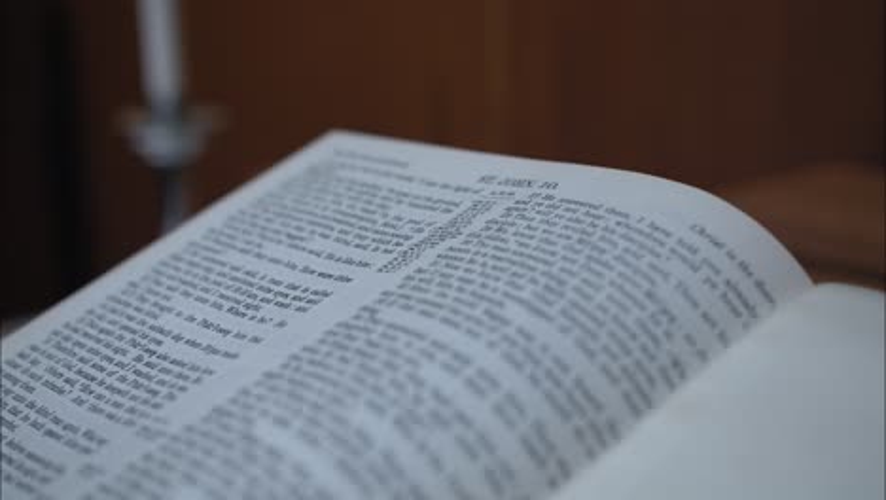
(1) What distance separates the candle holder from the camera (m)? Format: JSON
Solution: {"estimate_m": 1.33}
